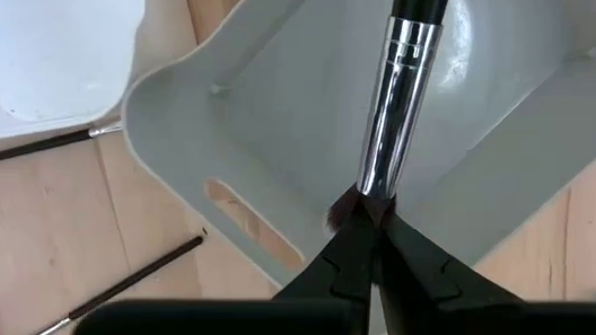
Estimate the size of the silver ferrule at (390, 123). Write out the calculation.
Physical span: about 4.6 cm
Edges: (372, 196), (416, 22)
Span in pixels = sqrt((416 - 372)^2 + (196 - 22)^2) = 179 px
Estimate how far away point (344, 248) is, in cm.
7.8
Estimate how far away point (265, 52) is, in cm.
20.1
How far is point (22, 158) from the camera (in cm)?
22.0
